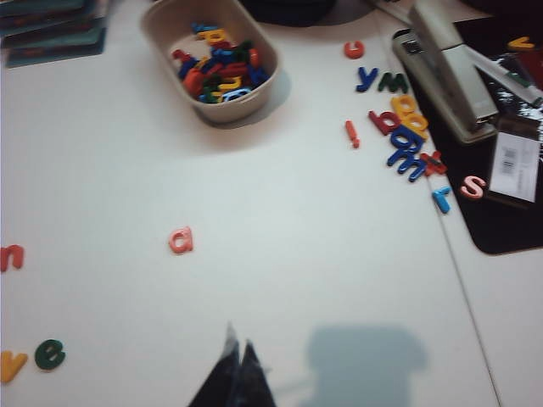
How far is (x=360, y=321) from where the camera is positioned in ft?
1.061

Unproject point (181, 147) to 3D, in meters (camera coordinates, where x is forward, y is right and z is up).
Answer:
(0.421, -0.103, 0.059)

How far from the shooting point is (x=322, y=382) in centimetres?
30.4

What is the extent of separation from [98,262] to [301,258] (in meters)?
0.191

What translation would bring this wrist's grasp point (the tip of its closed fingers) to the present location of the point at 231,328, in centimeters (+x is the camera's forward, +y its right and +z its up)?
(23.2, -2.9, -7.0)

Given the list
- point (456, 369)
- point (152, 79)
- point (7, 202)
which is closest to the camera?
point (456, 369)

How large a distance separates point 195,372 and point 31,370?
0.460 ft

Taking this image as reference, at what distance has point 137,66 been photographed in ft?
1.584

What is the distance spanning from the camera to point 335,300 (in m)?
0.333

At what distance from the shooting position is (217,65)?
0.432 meters

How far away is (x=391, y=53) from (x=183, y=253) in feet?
1.092

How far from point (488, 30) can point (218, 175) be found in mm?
369

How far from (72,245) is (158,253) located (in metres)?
0.087

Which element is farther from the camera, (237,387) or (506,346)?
(506,346)

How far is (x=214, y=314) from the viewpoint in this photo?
335 millimetres

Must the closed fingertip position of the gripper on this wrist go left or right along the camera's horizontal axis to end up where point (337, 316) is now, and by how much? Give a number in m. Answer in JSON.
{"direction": "right", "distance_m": 0.060}

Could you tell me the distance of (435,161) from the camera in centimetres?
38.5

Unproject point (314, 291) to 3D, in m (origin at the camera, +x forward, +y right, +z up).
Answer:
(0.338, 0.033, -0.078)

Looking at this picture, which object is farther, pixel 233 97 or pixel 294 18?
pixel 294 18

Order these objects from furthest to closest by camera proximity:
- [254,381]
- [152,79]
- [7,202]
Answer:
[152,79] > [7,202] > [254,381]

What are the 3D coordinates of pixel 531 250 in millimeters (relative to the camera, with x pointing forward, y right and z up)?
(341, 224, -42)

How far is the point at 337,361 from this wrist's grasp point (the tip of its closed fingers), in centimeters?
24.0

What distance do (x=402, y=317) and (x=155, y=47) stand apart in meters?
0.372

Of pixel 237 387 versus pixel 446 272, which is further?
pixel 446 272

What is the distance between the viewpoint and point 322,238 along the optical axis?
0.360 m

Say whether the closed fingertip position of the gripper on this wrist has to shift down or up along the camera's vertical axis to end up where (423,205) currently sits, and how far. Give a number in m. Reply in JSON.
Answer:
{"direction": "up", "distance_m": 0.034}

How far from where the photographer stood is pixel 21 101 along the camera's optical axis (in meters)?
0.470
